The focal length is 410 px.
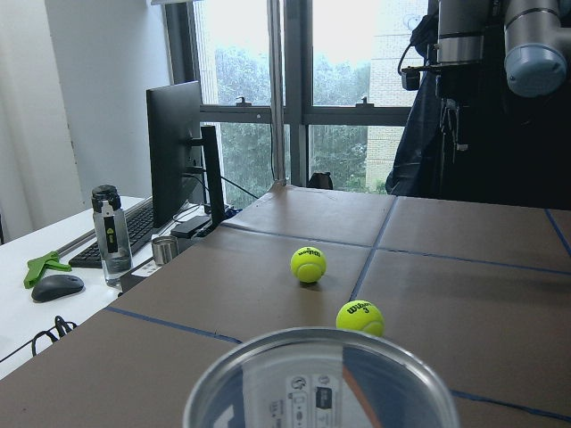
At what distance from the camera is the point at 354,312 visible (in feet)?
1.911

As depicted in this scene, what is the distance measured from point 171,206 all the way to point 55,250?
0.411 m

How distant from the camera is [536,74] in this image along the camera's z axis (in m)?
0.579

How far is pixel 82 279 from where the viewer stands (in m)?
1.052

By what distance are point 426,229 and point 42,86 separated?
212.4cm

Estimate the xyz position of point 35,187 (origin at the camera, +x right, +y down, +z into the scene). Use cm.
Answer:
(-147.2, -16.9, 243.2)

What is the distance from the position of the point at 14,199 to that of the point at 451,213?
2.452 metres

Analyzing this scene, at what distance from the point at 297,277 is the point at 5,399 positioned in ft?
1.557

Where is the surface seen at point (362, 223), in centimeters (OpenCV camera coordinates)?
(20.1, 1.8, 108.7)

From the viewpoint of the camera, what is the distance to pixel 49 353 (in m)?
0.614

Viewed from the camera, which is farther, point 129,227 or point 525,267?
point 129,227

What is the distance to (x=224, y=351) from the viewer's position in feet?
1.988

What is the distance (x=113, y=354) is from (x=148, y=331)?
0.066m

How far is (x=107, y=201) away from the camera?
952mm

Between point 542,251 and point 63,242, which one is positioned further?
point 63,242

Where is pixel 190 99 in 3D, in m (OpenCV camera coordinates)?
(-0.278, -0.341, 1.210)

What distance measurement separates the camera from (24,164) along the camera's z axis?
7.884 ft

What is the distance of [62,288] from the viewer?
973 millimetres

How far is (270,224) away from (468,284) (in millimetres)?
514

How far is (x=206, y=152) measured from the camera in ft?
3.934

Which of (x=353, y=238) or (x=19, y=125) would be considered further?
(x=19, y=125)

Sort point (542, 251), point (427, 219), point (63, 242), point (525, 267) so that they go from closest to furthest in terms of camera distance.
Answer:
point (525, 267) < point (542, 251) < point (427, 219) < point (63, 242)

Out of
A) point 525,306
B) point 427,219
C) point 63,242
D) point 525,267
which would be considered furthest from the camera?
point 63,242
